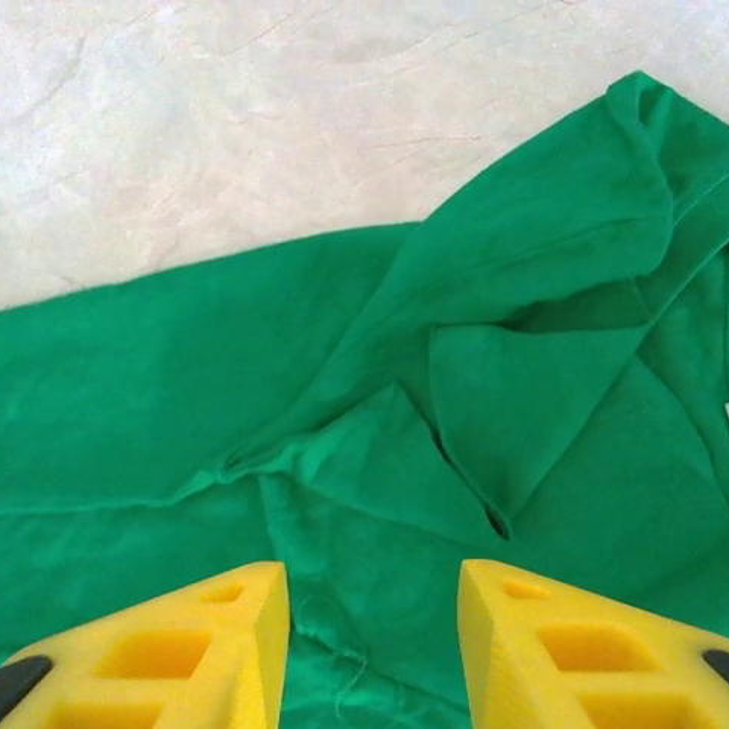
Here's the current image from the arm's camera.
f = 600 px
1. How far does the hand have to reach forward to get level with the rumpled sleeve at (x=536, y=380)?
0.143 metres
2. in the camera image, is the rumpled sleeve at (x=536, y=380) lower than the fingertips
no
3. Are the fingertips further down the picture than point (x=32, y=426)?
yes
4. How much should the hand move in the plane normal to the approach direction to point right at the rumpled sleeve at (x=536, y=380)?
0.067 metres right / 0.037 metres down
